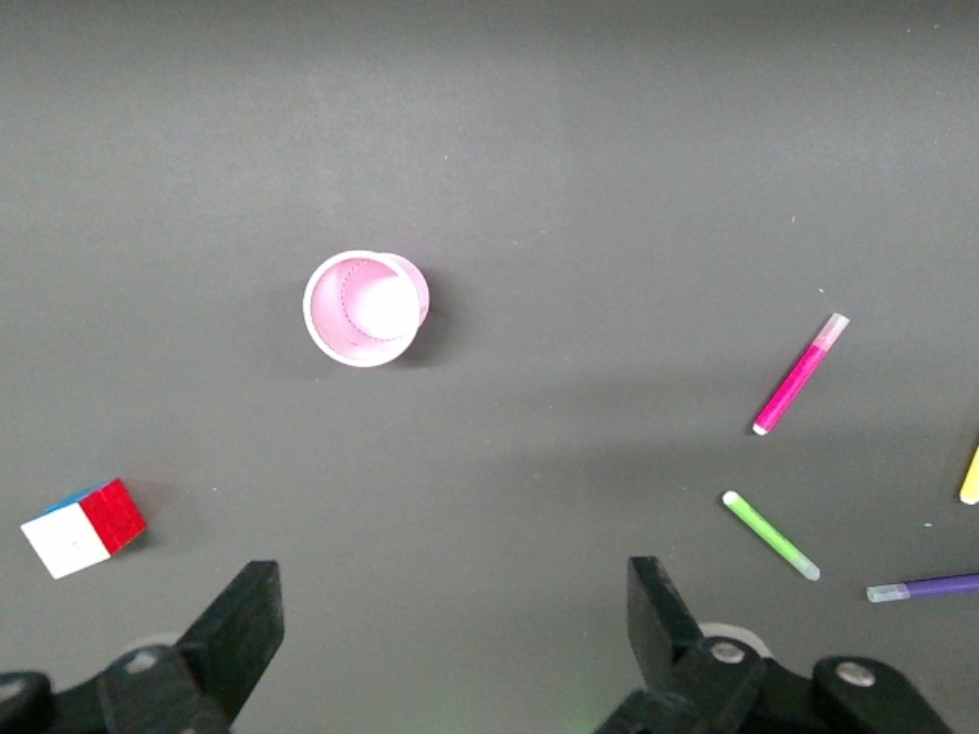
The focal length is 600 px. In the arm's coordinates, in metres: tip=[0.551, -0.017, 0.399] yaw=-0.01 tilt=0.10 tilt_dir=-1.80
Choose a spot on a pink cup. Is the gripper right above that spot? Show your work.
Pink cup: at (366, 311)
Spot straight below the gripper: (492, 361)
Offset right in the picture ~ -0.115 m
Offset up in the picture ~ 0.051 m
Picture right, in the arm's axes = (cos(yaw), sin(yaw)) = (cos(-0.01), sin(-0.01)) = (1.000, -0.010)
Picture up, in the arm's axes = (-sin(yaw), cos(yaw)) = (0.010, 1.000)
Move = offset right * picture right + offset up * picture up = -0.115 * (1.000, -0.010) + 0.051 * (0.010, 1.000) = (-0.114, 0.052) m
Target = tip + move = (0.551, -0.017) + (-0.114, 0.052) = (0.437, 0.035) m
Distance to move = sqrt((-0.114)**2 + 0.052**2) = 0.125 m
Lined up (within 0.02 m)? 0.125 >= 0.02, so no
